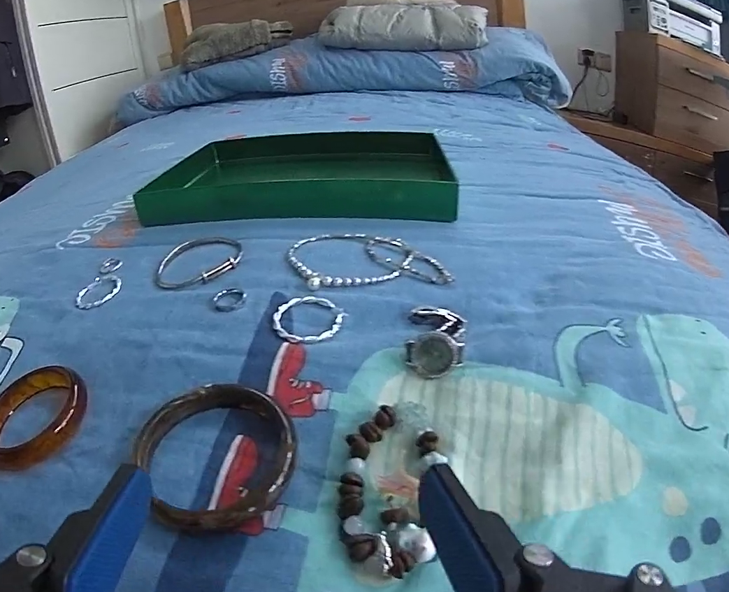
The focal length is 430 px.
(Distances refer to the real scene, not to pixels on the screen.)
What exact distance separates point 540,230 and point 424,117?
0.593m

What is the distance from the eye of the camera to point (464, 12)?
46.09 inches

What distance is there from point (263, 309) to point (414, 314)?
0.091 meters

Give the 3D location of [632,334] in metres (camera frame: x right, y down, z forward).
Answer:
(0.170, 0.017, 0.231)

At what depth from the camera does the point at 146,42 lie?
1687 millimetres

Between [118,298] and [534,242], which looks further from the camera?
[534,242]

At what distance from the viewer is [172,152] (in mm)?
697

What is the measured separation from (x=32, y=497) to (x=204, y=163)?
471 mm

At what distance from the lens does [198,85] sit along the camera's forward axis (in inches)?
51.15

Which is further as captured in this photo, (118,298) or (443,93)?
(443,93)

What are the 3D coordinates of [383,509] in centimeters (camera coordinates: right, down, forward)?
(1.0, 8.2, 15.3)

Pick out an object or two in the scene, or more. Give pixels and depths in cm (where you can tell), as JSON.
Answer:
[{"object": "dark brown bangle", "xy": [221, 395]}, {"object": "bead bracelet", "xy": [351, 488]}, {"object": "empty green tray", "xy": [297, 206], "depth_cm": 36.4}, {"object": "watch", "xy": [432, 354], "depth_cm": 21.3}, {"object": "wooden nightstand", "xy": [670, 91]}]

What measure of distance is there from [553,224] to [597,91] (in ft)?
5.720

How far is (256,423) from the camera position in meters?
0.188

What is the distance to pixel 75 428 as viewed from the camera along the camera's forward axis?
181 millimetres

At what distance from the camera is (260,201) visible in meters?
0.364

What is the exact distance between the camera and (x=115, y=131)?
135.8cm

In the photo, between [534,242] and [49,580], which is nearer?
[49,580]
